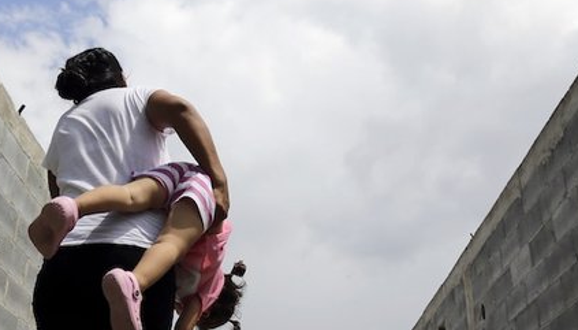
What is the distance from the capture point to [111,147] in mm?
2545

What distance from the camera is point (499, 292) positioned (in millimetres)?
6688

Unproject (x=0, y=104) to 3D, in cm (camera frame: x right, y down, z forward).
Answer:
(-198, -40, 510)

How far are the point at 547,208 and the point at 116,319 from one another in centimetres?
426

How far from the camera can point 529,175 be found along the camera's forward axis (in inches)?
237

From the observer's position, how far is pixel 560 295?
524cm

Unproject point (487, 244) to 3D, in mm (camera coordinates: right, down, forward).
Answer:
(1882, 767, 7136)

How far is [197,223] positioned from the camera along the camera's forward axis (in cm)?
236

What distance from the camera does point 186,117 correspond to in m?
2.57

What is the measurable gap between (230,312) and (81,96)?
102cm

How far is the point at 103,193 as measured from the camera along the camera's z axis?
227cm

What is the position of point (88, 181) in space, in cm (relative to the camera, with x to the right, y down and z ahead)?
(-66, 6, 245)

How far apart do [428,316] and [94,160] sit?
798cm

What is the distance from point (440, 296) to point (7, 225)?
5654 mm

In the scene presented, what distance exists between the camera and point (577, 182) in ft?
16.6

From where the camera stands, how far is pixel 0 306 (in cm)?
505
